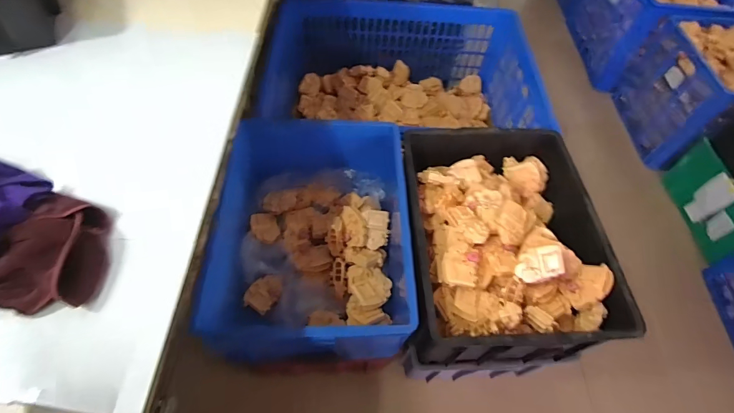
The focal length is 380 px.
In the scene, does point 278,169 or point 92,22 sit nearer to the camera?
point 92,22

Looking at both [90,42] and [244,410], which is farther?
[244,410]

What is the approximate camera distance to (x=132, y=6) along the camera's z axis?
65.4 centimetres

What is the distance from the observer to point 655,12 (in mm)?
1499

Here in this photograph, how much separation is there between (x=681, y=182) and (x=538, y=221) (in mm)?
889

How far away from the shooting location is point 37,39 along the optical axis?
0.56 metres

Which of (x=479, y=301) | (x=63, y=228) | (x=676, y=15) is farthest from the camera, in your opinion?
(x=676, y=15)

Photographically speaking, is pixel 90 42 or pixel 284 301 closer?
pixel 90 42

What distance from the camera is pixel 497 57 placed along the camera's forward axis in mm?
1404

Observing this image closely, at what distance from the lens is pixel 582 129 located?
1498 mm

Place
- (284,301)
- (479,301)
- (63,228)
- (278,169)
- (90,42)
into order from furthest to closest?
1. (278,169)
2. (284,301)
3. (479,301)
4. (90,42)
5. (63,228)

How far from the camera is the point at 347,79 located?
140.7 cm

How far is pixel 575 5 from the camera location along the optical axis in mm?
2000

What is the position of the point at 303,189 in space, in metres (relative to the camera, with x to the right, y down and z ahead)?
(-0.169, -0.046, 1.020)

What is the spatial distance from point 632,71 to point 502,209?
4.275ft

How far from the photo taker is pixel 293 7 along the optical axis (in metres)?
1.25

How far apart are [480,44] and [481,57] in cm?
5.2

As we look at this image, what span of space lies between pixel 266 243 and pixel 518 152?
0.69 m

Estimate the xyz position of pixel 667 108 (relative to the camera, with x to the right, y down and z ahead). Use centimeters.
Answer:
(116.0, -37.7, 147.9)

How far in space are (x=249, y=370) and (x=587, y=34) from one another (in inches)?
82.74

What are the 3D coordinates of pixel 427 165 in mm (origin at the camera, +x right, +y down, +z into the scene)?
(156, -108, 995)

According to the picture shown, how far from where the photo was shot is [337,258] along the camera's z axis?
88.6 cm

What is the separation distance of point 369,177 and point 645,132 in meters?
1.29
